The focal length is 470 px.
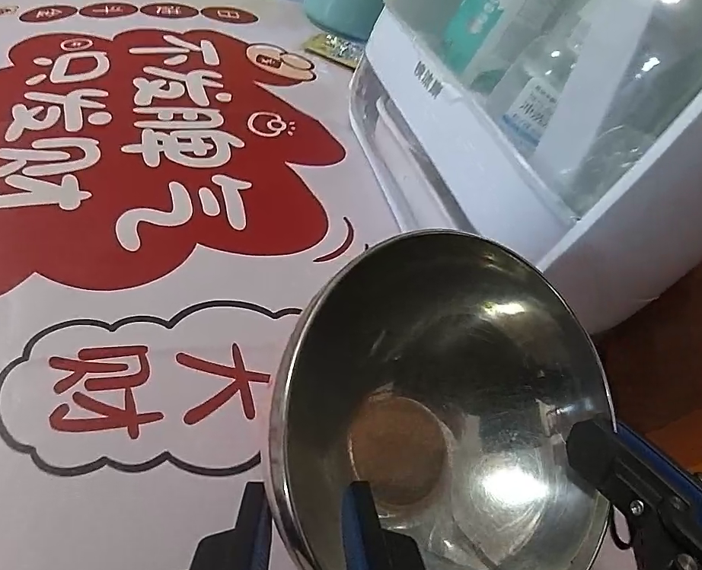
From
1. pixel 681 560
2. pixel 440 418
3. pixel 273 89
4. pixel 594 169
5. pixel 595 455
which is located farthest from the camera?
pixel 273 89

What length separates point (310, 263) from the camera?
26.7 cm

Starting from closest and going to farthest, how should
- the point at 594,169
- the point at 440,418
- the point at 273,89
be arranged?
the point at 440,418, the point at 594,169, the point at 273,89

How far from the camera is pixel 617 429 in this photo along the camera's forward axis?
141 millimetres

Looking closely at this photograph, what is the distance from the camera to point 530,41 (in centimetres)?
23.9

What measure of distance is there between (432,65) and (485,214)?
0.301 feet

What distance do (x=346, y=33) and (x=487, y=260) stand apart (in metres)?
0.466

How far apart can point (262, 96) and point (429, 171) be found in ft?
0.576

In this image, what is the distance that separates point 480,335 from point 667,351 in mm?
209

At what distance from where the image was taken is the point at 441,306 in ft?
0.507

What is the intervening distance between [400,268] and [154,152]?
21.3cm

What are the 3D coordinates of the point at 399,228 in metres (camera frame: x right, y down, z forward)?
(0.033, -0.039, 0.318)

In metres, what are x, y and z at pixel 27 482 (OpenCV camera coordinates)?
(-0.129, 0.074, 0.142)

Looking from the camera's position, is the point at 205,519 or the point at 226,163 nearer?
the point at 205,519

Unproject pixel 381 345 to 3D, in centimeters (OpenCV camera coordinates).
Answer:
(1.0, 1.9, 14.8)

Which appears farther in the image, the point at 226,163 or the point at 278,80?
the point at 278,80

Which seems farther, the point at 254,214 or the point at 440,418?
the point at 254,214

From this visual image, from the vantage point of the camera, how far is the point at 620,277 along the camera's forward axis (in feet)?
0.707

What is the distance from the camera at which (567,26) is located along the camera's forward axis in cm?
20.8

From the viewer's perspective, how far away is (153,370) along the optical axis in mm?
194

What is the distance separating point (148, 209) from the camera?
248 mm

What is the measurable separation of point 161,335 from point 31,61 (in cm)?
30.5

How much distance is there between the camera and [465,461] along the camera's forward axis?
0.156 metres
